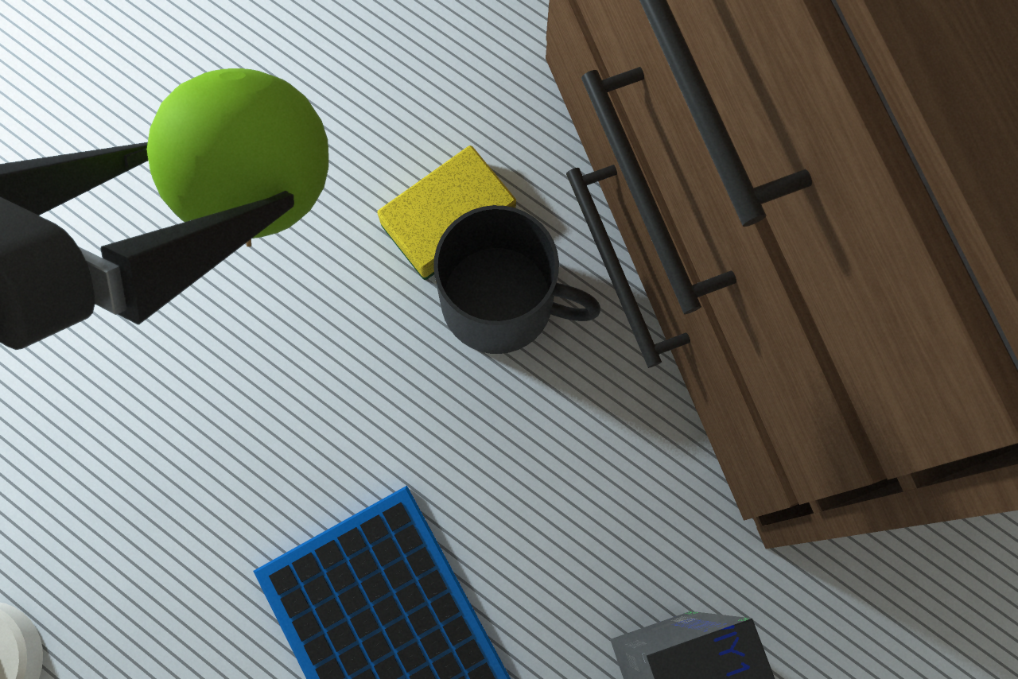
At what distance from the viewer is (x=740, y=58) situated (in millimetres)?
487

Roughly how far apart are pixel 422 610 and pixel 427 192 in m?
0.321

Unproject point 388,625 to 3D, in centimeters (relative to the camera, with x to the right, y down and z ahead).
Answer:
(-8.9, 21.1, 77.8)

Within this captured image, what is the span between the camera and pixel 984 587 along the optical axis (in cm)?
80.1

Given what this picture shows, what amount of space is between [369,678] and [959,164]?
562 mm

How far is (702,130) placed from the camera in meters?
0.466

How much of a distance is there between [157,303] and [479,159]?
47.1 cm

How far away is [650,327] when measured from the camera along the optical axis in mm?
846

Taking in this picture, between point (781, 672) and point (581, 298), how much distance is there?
31.6 centimetres

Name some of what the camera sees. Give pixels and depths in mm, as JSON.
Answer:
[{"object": "sponge", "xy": [441, 206], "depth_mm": 834}]

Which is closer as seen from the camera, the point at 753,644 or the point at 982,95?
the point at 982,95

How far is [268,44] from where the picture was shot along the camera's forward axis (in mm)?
901

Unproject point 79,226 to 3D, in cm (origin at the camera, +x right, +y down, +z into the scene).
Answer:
(-35.1, -9.2, 86.1)

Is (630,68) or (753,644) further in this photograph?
(630,68)

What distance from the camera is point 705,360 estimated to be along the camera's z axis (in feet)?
2.413

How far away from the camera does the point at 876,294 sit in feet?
1.440

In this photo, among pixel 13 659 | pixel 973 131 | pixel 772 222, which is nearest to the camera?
pixel 973 131

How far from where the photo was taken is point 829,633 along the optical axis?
793 mm
